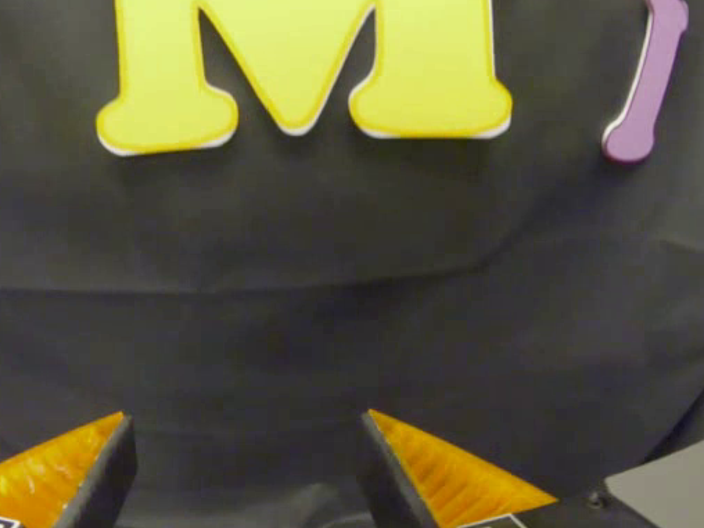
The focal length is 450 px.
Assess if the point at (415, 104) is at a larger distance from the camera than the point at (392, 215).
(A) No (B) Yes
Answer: (A)
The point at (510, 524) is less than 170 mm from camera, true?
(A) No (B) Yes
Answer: (B)
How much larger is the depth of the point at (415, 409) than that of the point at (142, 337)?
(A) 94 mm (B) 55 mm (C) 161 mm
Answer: (C)
